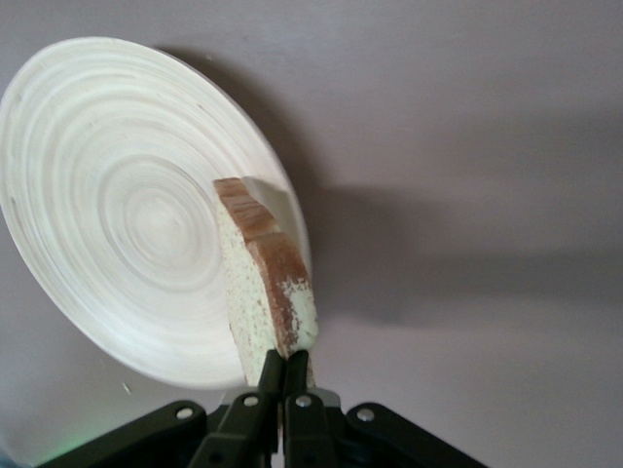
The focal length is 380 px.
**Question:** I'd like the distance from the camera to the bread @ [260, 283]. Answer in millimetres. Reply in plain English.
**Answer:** It's about 154 mm away.

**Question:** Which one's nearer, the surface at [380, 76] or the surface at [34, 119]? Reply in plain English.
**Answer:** Pretty sure it's the surface at [380, 76].

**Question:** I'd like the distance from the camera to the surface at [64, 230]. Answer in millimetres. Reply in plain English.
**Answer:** About 359 mm from the camera.

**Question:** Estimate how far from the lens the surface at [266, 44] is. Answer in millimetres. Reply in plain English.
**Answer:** 261 mm.

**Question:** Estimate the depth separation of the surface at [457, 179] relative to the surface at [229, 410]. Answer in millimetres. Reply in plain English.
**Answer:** That's about 141 mm.

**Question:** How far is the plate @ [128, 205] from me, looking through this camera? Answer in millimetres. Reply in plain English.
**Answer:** 331 mm, roughly.

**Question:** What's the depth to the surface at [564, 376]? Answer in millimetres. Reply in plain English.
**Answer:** 284 mm.

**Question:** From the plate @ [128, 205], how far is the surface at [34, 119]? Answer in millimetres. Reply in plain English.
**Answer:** approx 107 mm

